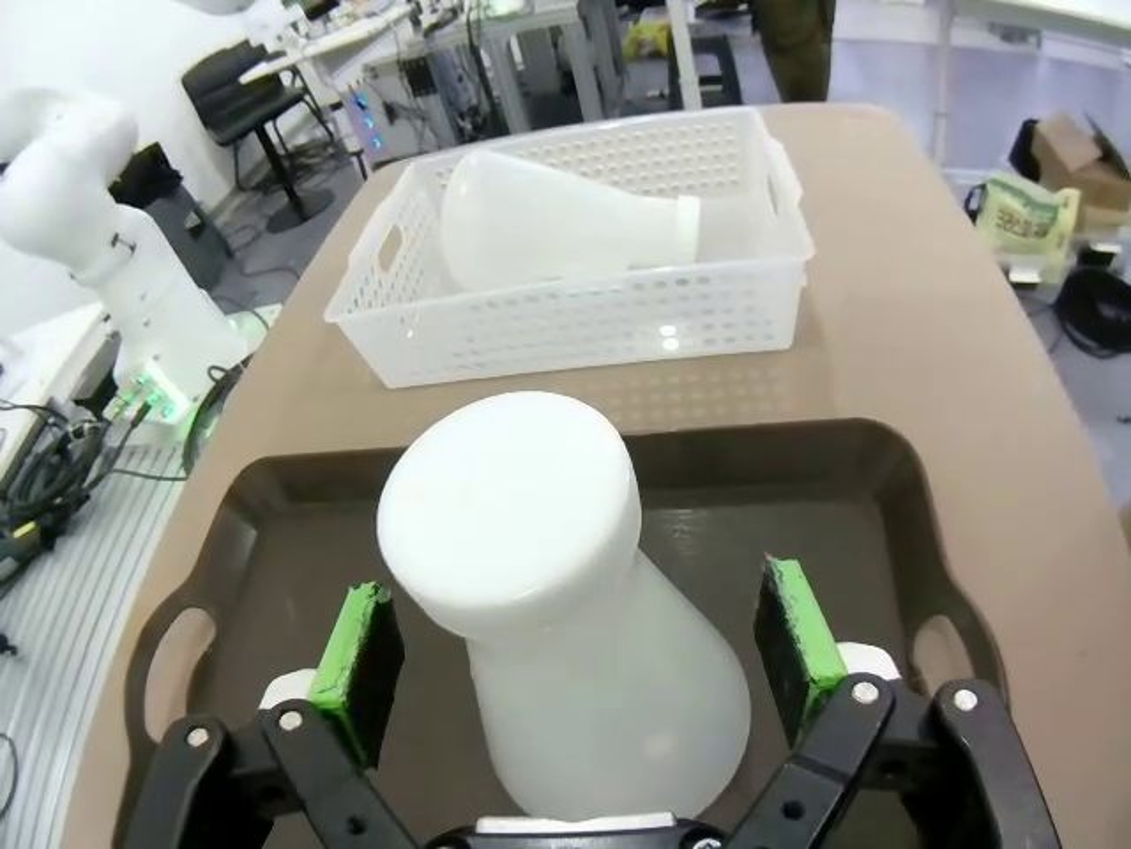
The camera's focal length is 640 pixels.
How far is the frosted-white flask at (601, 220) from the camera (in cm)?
41.2
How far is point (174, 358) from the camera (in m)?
0.654
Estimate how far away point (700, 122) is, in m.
0.439
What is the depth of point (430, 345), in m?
0.380
